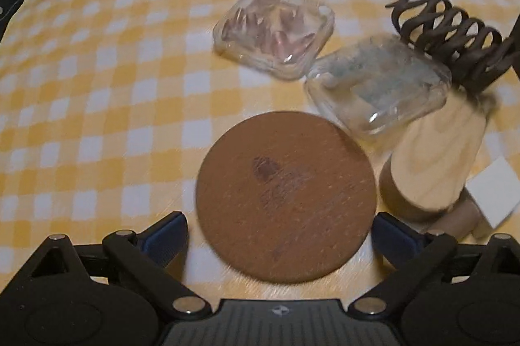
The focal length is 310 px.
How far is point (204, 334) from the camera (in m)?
0.051
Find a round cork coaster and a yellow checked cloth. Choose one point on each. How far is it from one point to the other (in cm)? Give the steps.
Round cork coaster: at (285, 188), depth ≈ 15.7 cm
Yellow checked cloth: at (103, 101), depth ≈ 19.3 cm
Gap across the image ≈ 14.0 cm
Depth gap = 19.3 − 15.7 = 3.6 cm
Total distance = √(gap across the image² + depth gap²) = √(14.0² + 3.6²) = 14.5 cm
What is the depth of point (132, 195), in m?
0.162
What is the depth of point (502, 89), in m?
0.191
